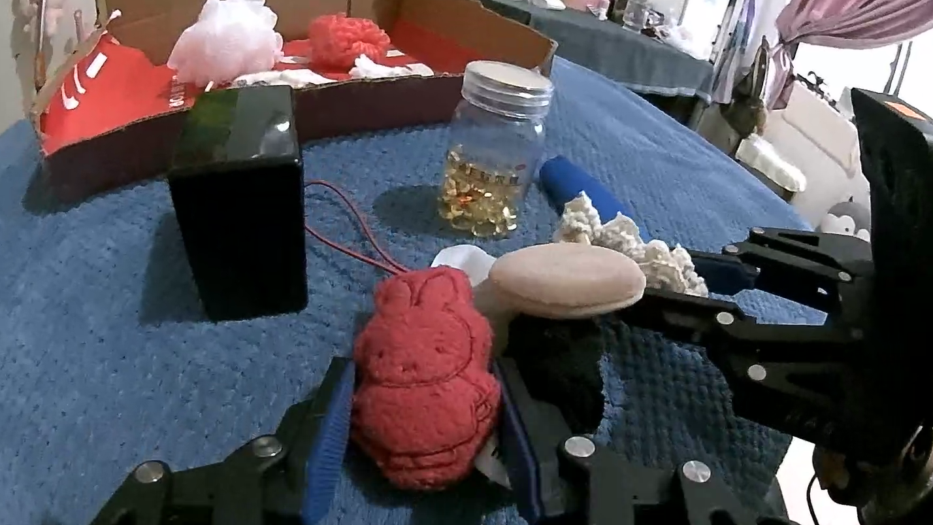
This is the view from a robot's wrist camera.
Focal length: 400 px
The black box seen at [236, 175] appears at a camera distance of 10.5 centimeters.
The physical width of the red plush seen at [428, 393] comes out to 3.9 centimeters.
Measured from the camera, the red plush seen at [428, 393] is 10.1 centimeters away.
